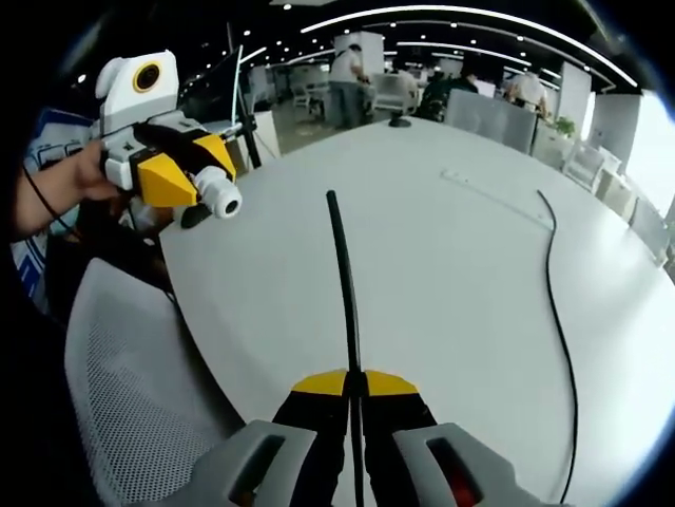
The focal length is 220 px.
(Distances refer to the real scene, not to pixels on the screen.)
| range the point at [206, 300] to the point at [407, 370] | 0.281 m |
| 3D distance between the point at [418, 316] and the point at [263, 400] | 0.194 m |
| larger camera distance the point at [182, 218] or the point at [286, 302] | The point at [182, 218] |
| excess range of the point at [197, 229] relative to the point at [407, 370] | 0.197 m |
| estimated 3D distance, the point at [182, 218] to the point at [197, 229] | 0.058 m |
